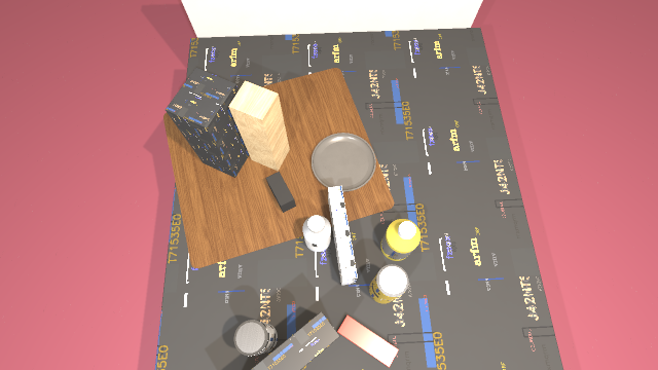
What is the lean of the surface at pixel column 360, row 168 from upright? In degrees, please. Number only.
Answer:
90
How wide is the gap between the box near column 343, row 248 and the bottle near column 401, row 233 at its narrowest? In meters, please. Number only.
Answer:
0.06
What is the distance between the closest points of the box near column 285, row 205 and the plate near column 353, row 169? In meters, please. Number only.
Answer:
0.07
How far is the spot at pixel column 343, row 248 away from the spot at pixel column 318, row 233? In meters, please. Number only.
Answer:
0.06
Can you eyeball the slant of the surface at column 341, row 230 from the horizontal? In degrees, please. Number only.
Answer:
1
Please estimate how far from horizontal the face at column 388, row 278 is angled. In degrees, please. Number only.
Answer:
0
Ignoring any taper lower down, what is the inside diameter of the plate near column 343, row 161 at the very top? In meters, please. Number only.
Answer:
0.14
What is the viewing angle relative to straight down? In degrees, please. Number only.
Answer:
22
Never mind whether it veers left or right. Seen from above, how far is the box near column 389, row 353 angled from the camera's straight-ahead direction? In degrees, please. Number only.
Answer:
57
